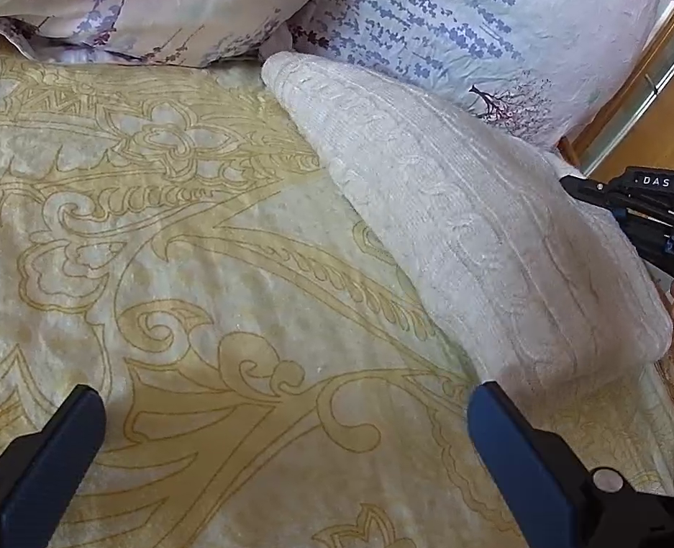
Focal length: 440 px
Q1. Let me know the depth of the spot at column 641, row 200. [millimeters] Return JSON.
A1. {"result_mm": 255}

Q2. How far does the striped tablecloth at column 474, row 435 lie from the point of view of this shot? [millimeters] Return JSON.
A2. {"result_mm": null}

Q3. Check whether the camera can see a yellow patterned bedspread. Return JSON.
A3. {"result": true}

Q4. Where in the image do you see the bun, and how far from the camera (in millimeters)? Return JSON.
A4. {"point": null, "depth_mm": null}

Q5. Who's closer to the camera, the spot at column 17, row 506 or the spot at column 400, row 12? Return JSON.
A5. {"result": "spot at column 17, row 506"}

